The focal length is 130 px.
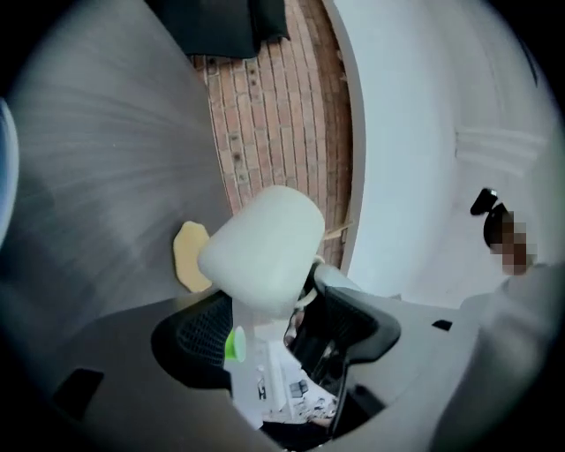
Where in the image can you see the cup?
(264, 251)

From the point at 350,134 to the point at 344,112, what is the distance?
0.12 meters

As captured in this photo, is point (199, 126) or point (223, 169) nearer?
point (199, 126)

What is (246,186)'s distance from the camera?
0.65 meters

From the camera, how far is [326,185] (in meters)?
0.69

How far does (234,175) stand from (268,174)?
16.9cm

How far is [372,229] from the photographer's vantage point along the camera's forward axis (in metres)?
0.69

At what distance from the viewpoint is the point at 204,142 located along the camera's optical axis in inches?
12.92

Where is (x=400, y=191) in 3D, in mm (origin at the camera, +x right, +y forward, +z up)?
(673, 602, 178)

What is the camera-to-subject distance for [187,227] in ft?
0.75

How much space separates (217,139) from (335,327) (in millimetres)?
592

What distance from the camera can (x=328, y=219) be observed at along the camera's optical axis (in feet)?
2.58

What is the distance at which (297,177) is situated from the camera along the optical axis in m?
0.66

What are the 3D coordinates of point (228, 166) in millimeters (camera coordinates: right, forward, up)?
(-233, 542, 247)

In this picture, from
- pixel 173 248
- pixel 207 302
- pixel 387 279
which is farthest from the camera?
pixel 387 279

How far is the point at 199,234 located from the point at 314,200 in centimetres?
60.4

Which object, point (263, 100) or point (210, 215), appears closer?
point (210, 215)

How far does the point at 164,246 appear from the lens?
0.17 m
